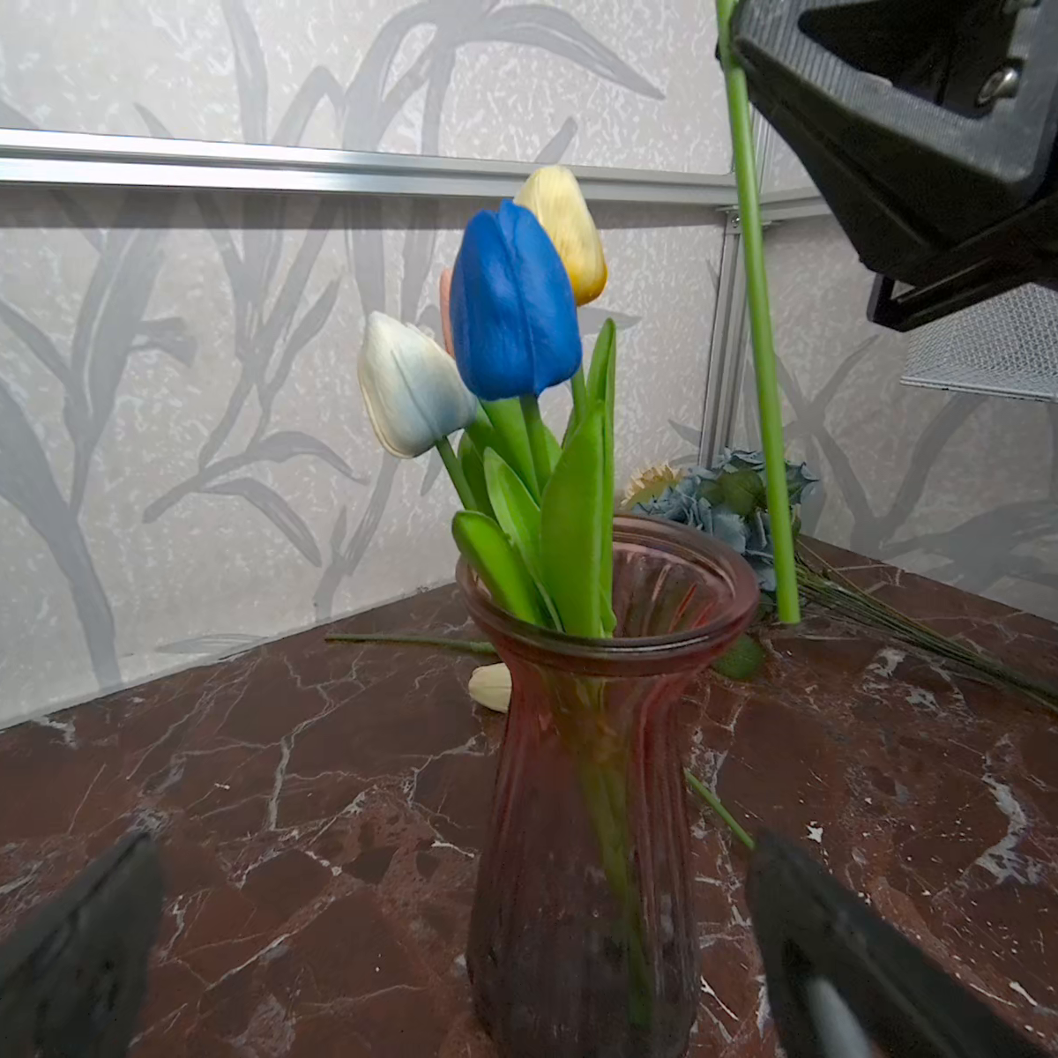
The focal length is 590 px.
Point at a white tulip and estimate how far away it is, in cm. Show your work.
Location: (417, 398)
Edges: (368, 316), (439, 440)
Size in the image = sqrt((439 - 368)^2 + (440 - 316)^2) = 143 px
Actual size: about 4.3 cm
Depth = focal length * actual size / size in the image = 590 * 4.3 / 143 = 17.7 cm
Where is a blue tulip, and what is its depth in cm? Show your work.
Location: (511, 292)
Edges: (451, 309), (572, 291)
Size in the image = sqrt((572 - 451)^2 + (309 - 291)^2) = 122 px
Actual size: about 2.8 cm
Depth = focal length * actual size / size in the image = 590 * 2.8 / 122 = 13.5 cm
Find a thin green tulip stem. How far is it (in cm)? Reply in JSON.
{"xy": [458, 482], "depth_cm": 20.3}
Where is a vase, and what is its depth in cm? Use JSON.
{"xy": [582, 927], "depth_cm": 21.9}
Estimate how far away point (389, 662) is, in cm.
53.8
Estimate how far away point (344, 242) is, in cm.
55.5
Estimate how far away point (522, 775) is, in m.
0.219
